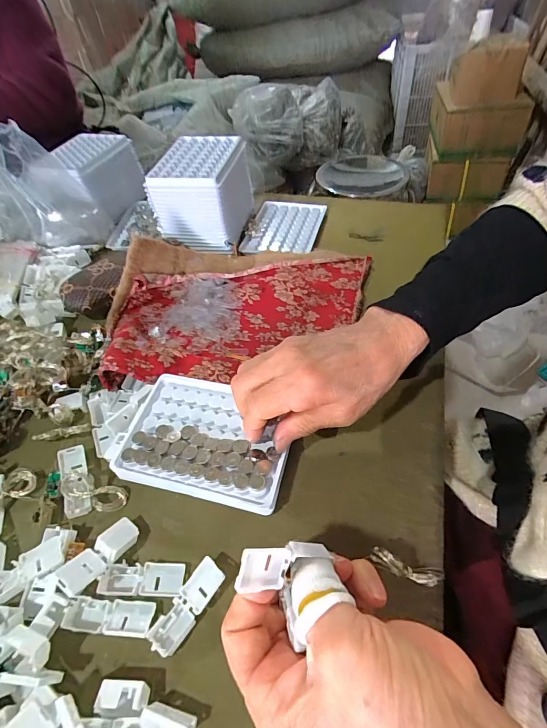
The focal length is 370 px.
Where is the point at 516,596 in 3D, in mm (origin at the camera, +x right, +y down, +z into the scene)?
(157, 150, 241)

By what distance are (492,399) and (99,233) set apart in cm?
117.8

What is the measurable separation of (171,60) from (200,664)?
293.6cm

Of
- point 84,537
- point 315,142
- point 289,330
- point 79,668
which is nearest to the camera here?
point 79,668

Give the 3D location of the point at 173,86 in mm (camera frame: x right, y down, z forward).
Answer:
(-456, -1269, 1708)

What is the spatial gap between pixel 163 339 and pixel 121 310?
7.2cm

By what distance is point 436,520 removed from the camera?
26.7 centimetres

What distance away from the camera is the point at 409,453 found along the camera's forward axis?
299mm

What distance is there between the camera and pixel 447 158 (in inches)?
59.12

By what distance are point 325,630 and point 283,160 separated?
166.3cm

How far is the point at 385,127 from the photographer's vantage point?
2.283 meters

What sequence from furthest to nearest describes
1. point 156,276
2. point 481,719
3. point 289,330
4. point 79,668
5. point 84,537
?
point 156,276 → point 289,330 → point 84,537 → point 79,668 → point 481,719

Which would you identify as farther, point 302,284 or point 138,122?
point 138,122

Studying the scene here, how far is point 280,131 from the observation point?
1.417m

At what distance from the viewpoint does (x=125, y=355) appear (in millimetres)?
344

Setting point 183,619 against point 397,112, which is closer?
point 183,619

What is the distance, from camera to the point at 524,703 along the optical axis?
23.5 cm

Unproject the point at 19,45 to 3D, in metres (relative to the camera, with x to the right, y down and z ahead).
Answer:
(-0.516, -0.647, 0.758)

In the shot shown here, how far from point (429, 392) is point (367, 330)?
11.0cm

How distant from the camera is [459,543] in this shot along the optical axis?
12.93 inches

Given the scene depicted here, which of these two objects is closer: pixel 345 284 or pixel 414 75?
pixel 345 284

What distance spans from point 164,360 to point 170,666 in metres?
0.232

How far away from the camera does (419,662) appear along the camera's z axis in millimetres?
144
